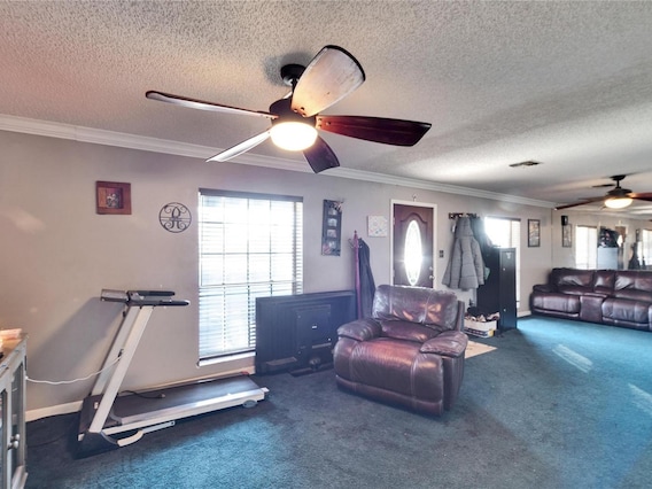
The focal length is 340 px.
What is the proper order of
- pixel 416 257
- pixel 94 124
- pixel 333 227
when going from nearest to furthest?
pixel 94 124, pixel 333 227, pixel 416 257

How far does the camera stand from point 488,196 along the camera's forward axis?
6.15m

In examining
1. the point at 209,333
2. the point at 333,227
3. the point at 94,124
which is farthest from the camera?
the point at 333,227

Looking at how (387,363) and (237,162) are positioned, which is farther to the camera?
(237,162)

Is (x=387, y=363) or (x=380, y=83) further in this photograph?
(x=387, y=363)

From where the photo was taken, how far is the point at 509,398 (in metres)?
3.12

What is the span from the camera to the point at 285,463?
2133mm

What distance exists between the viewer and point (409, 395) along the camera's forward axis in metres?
2.78

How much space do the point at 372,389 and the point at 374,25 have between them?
268 cm

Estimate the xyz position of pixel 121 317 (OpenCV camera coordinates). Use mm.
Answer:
(-1804, 640, 2880)

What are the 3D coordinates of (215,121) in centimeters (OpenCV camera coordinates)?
(-86, -95, 257)

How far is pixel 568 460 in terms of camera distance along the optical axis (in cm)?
222

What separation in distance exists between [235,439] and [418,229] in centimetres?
391

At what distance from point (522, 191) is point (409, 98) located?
4703 mm

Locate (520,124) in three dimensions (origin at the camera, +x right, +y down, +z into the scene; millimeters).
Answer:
(1536, -951, 2736)

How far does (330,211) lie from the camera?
4.20 m

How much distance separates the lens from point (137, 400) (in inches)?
107

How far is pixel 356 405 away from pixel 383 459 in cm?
74

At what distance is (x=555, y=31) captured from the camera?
61.1 inches

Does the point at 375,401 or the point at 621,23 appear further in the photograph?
the point at 375,401

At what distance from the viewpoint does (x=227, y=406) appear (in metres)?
2.77

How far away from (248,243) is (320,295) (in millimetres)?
1051

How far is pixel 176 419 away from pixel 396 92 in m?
2.85
